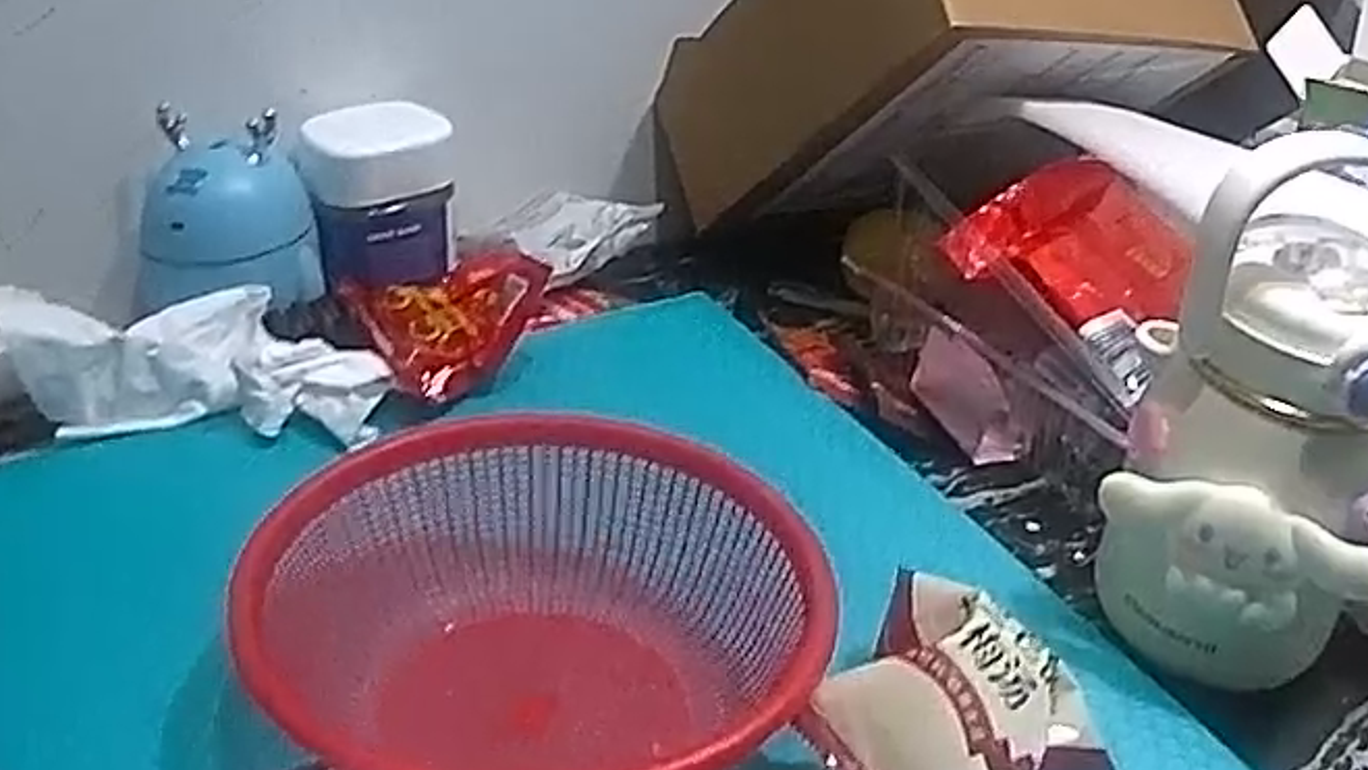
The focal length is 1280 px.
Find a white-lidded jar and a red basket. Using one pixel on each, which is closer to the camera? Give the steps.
White-lidded jar: pixel (376, 165), depth ≈ 56.3 cm
Red basket: pixel (528, 623), depth ≈ 44.4 cm
Depths: 44.4 < 56.3
Closer: red basket
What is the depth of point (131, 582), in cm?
45.1
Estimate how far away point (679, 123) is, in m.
0.68
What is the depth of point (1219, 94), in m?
0.64
